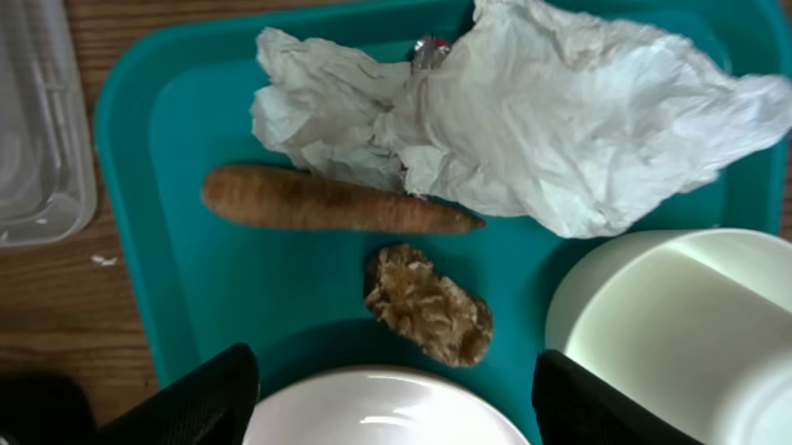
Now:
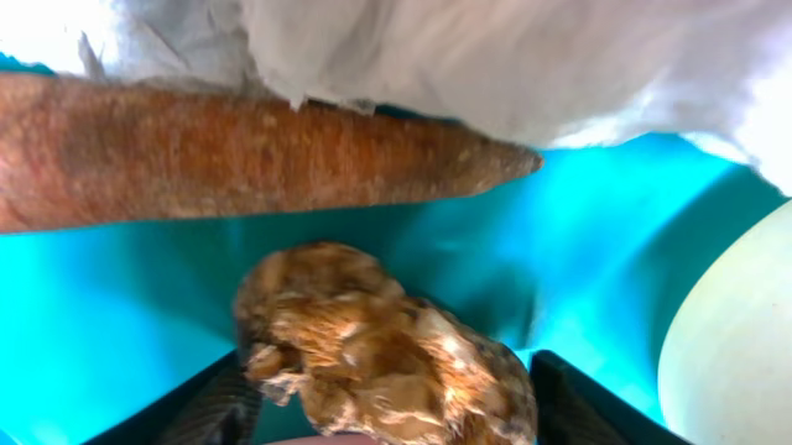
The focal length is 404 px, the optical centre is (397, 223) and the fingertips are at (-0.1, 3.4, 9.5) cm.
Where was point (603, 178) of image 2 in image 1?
[513, 236]
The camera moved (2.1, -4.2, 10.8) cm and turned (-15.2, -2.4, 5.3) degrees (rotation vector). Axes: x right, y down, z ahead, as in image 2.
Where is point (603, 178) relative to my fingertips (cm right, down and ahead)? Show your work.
Same point in image 1: (513, 236)
Lens distortion: small
Without the rotation = (513, 236) rotated by (15.2, 2.4, -5.3) degrees = (531, 114)
Parallax in x = 531 - 603 = -72 px
Pixels from centre = 531 - 397 = 134 px
Depth = (focal length × move right - pixels from centre × move ahead) / parallax = (404 × 2.1 - 134 × 10.8) / (-72) = (848.4 - 1447.2) / (-72) = -598.8 / (-72) = 8.3 cm
Right of the camera = (x - centre x) × depth / focal length = (603 - 397) × 8.3 / 404 = 4.2 cm
Down from the camera = (y - centre y) × depth / focal length = (178 - 223) × 8.3 / 404 = -0.9 cm
Offset = (right, down, depth) - fingertips = (4.2, -0.9, 8.3) - (-0.1, 3.4, 9.5) = (4.3, -4.3, -1.2) cm
If I closed now, would that point be between the fingertips? no
